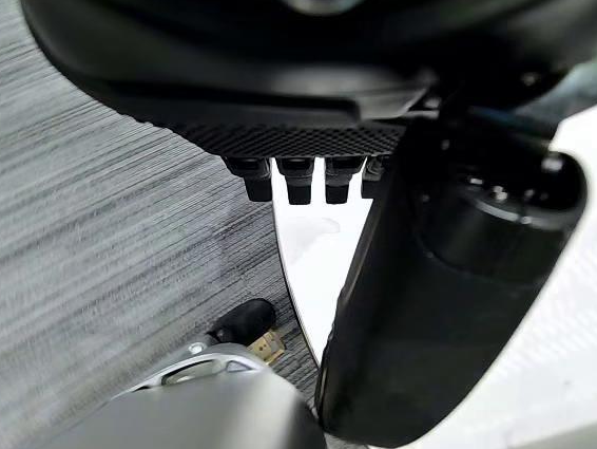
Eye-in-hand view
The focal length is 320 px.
Input: Estimate the distance that separates the spot at pixel (56, 199) and the spot at pixel (117, 444).
(A) 132 cm
(B) 64 cm
Output: (B)
Input: Estimate the distance that separates the spot at pixel (238, 303) and the spot at pixel (321, 433).
(A) 55 cm
(B) 27 cm
Output: (A)
Input: Estimate the distance that separates the spot at pixel (382, 73) and the spot at pixel (399, 401).
(A) 29 cm
(B) 6 cm
(C) 13 cm
(D) 63 cm
Output: (B)
